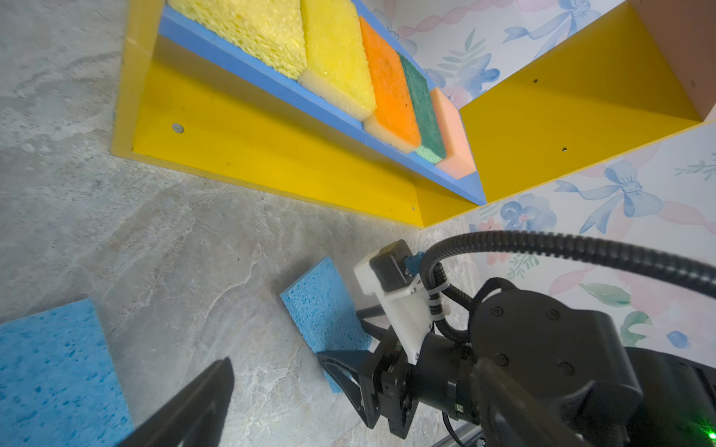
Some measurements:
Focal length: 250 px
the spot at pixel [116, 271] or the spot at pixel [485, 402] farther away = the spot at pixel [116, 271]
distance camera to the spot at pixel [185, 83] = 257 mm
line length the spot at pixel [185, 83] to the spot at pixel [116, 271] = 184 mm
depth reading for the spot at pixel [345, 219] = 391 mm
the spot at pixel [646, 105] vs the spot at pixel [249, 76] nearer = the spot at pixel [249, 76]
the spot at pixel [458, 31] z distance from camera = 567 mm
